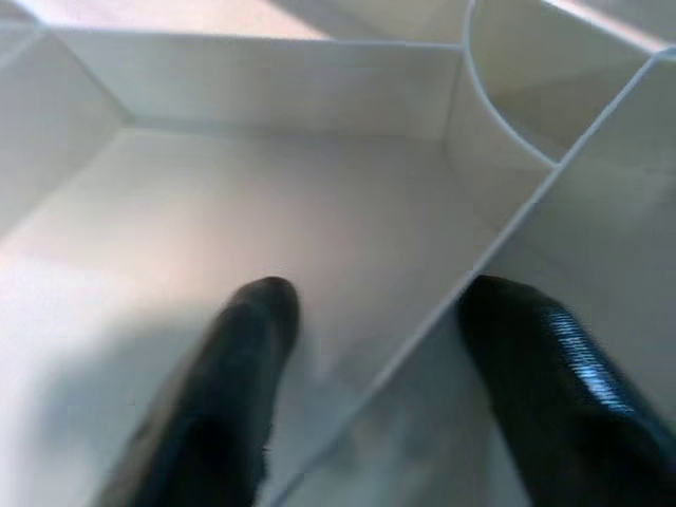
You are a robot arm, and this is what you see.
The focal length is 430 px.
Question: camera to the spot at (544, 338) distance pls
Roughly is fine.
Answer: It's about 7 cm away.

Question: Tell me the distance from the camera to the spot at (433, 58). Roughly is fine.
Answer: I'd say 11 cm.

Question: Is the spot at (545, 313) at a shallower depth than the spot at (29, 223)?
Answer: Yes

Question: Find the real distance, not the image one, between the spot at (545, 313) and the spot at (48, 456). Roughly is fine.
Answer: 11 cm or so.

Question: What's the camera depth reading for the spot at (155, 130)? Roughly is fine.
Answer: The depth is 15 cm.

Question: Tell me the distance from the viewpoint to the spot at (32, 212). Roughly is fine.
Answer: It's about 14 cm away.

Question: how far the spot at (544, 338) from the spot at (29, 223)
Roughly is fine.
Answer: Best guess: 16 cm.

